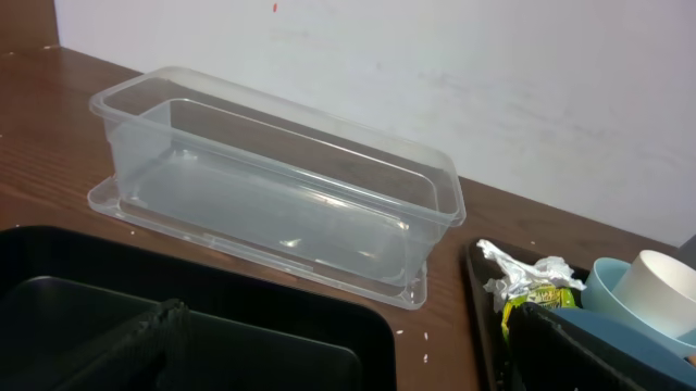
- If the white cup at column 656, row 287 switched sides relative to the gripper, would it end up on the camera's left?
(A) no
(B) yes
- (B)
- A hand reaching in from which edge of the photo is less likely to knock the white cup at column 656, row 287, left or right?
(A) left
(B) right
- (A)
